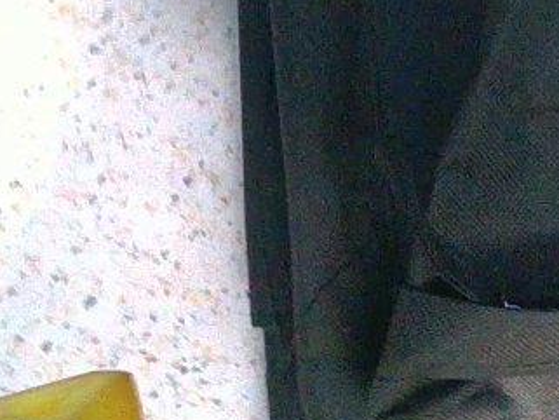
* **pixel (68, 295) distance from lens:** 23.0 centimeters.
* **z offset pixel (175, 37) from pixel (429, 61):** 6.5 centimeters.
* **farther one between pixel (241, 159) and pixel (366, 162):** Pixel (241, 159).
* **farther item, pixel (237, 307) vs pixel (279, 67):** Pixel (237, 307).
